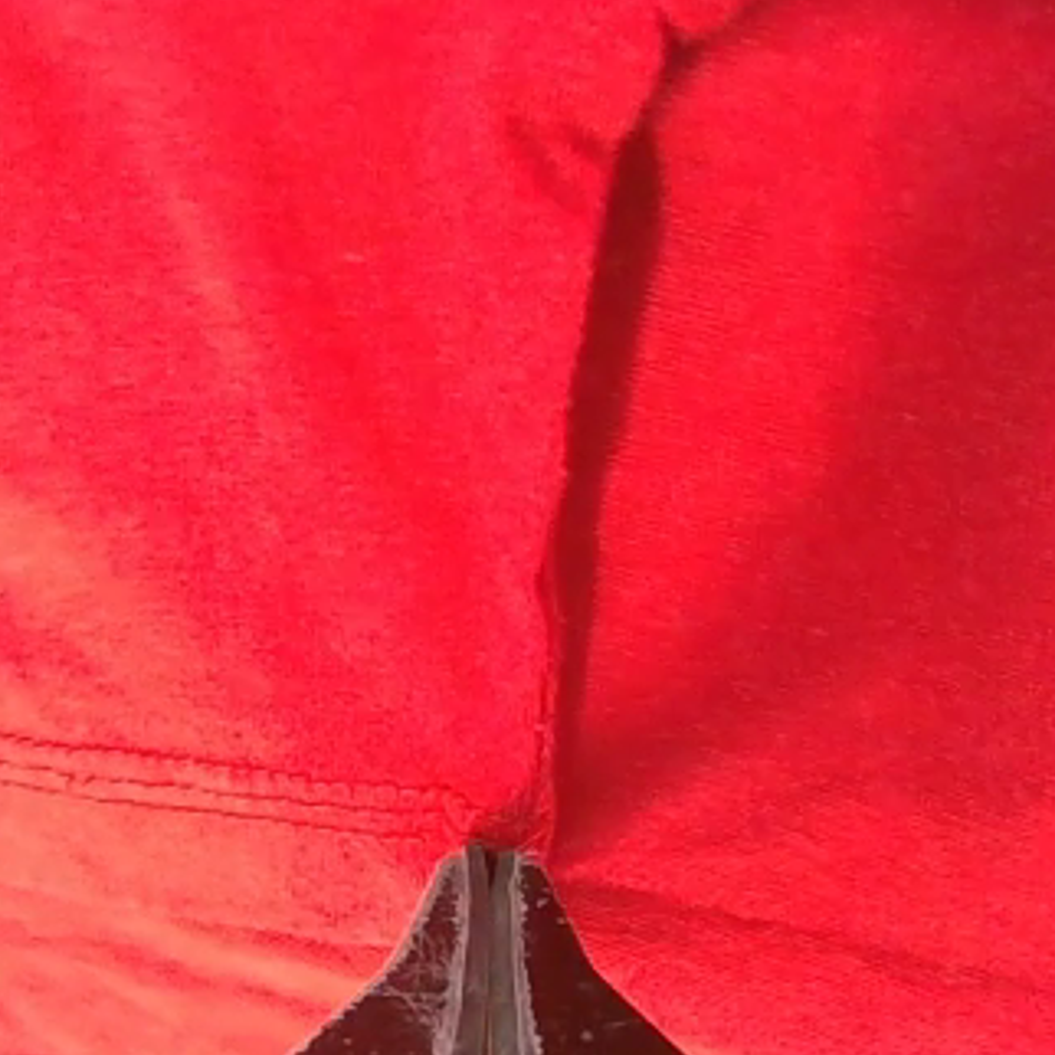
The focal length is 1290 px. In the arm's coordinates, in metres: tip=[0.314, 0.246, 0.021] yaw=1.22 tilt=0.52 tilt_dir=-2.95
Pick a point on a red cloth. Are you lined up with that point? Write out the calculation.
Red cloth: at (44, 545)
Where the gripper would land: (512, 851)
Gap right in the image: about -0.059 m
Gap up in the image: about 0.035 m
Image right, in the arm's axes = (cos(yaw), sin(yaw)) = (cos(1.22), sin(1.22)) = (0.344, 0.939)
Image up, in the arm's axes = (-sin(yaw), cos(yaw)) = (-0.939, 0.344)
Move = gap right * image right + gap up * image up = -0.059 * (0.344, 0.939) + 0.035 * (-0.939, 0.344) = (-0.053, -0.043) m
Target = tip + move = (0.314, 0.246) + (-0.053, -0.043) = (0.261, 0.203) m
Distance to move = sqrt((-0.053)^2 + (-0.043)^2) = 0.068 m
Lined up (within 0.02 m)? 0.068 >= 0.02, so no
